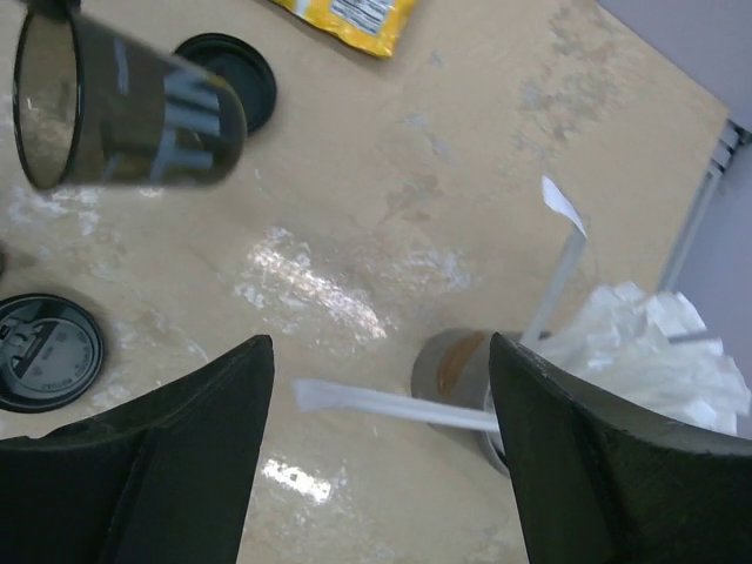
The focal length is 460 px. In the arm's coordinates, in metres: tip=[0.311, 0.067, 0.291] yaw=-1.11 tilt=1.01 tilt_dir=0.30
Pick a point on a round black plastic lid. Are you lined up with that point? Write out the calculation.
Round black plastic lid: pixel (220, 53)
Spot straight below the gripper: (308, 343)
Error right in the picture ≈ -0.086 m
Error up in the picture ≈ 0.256 m
Picture right, in the arm's axes = (cos(yaw), sin(yaw)) = (cos(-1.11), sin(-1.11)) = (0.445, -0.896)
Picture up, in the arm's axes = (-sin(yaw), cos(yaw)) = (0.896, 0.445)
Move = error right · picture right + error up · picture up = -0.086 · (0.445, -0.896) + 0.256 · (0.896, 0.445) = (0.191, 0.191) m
New position = tip + move = (0.311, 0.067) + (0.191, 0.191) = (0.502, 0.258) m
Length of the move = √(0.191² + 0.191²) = 0.270 m
Lined up (within 0.02 m)? 0.270 ≥ 0.02, so no
